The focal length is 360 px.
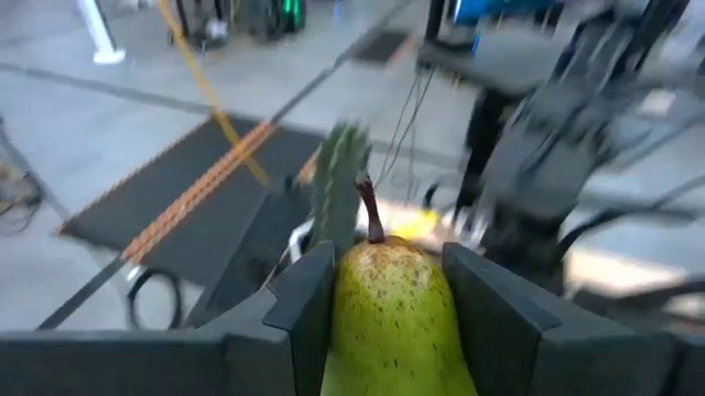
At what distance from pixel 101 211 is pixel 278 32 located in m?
3.175

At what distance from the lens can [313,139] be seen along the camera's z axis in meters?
2.588

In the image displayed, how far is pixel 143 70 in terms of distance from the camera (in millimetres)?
3372

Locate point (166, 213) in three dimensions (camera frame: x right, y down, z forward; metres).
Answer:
(-1.028, 0.069, 1.935)

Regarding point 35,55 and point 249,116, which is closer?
point 249,116

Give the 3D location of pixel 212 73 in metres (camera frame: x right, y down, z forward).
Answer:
(-1.381, -1.237, 3.420)

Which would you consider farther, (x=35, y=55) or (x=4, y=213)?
(x=35, y=55)

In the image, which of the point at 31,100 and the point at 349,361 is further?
the point at 31,100

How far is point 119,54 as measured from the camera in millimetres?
3661

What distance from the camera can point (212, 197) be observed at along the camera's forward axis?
2053mm

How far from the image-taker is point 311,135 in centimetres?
262.7

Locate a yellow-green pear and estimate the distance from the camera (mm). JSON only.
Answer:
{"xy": [391, 320], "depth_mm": 84}

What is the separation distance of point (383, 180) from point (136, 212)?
4.684 feet

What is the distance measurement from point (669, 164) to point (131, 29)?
5613 millimetres

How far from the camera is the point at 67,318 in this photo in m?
1.466

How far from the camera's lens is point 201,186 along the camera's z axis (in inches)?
83.55

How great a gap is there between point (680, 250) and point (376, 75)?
270.0 centimetres

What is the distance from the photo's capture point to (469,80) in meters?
1.091
